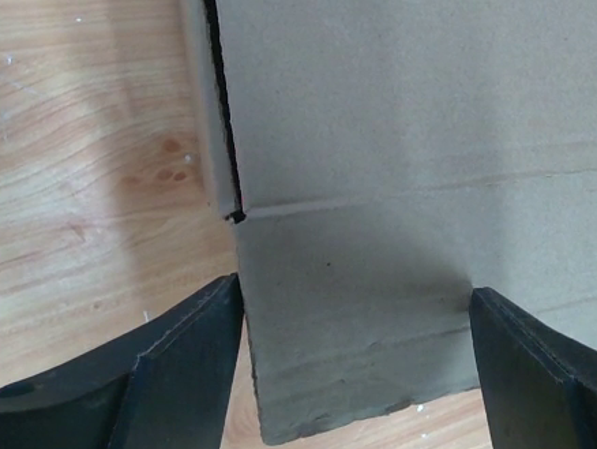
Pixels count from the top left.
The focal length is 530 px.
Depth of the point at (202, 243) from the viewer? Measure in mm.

~206 millimeters

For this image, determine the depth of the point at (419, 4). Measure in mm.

~150 millimeters

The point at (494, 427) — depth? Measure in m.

~0.118 meters

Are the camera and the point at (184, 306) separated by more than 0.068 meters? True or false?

true

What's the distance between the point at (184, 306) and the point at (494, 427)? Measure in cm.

~7.6 centimeters

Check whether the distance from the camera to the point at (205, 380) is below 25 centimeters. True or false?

true

